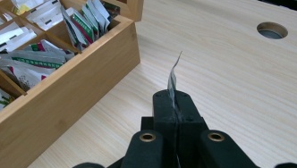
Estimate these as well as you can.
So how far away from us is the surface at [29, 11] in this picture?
0.289 m
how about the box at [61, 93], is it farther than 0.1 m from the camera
yes
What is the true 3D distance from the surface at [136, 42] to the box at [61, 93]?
0.123 m
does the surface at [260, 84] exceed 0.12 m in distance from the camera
yes
